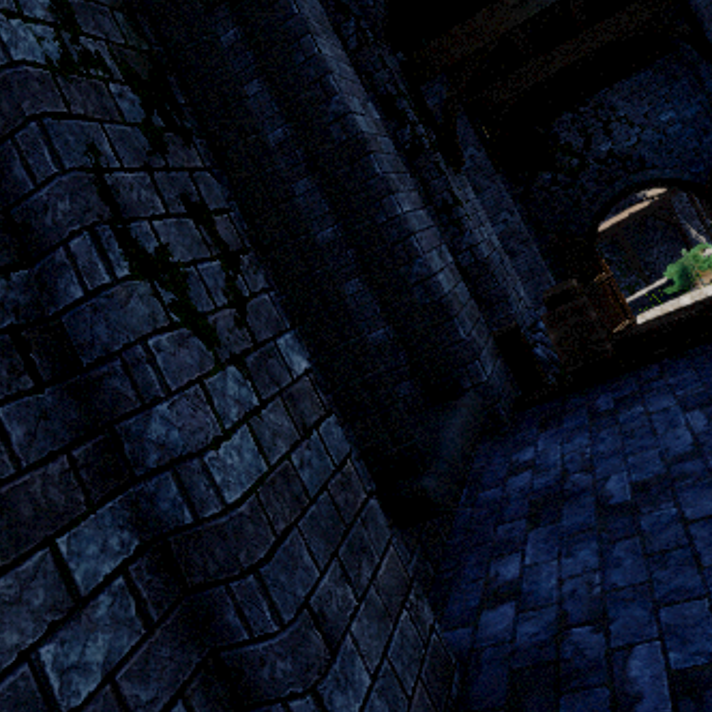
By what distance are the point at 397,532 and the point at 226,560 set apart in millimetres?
1760

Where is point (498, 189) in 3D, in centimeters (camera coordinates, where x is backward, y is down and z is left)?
(-1413, -347, -284)

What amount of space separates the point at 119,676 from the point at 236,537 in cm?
46

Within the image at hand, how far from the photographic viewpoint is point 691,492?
355cm

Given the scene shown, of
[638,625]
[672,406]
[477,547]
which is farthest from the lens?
[672,406]

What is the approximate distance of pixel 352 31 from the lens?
8.02 metres

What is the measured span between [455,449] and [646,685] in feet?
5.58

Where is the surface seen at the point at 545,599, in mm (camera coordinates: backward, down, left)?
(-3236, 1020, -790)

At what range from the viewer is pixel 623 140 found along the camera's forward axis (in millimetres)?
16263

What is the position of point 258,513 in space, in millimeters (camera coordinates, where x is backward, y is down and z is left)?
(-2146, 466, 311)

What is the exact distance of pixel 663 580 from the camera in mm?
2997

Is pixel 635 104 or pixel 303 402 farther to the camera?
pixel 635 104

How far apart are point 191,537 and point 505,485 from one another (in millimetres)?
2960

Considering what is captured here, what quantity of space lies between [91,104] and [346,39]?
6.71 m

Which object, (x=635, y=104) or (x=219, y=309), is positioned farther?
(x=635, y=104)

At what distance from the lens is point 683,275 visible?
23.8 meters

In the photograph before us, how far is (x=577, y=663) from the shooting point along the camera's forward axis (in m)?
2.75

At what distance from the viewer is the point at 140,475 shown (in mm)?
2084

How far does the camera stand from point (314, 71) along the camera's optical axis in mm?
5398

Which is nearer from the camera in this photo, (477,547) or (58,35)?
(58,35)

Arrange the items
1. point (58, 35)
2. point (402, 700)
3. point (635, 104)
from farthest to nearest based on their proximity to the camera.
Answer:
1. point (635, 104)
2. point (402, 700)
3. point (58, 35)

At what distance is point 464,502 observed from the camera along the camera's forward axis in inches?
185

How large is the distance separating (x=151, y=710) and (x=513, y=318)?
706 centimetres
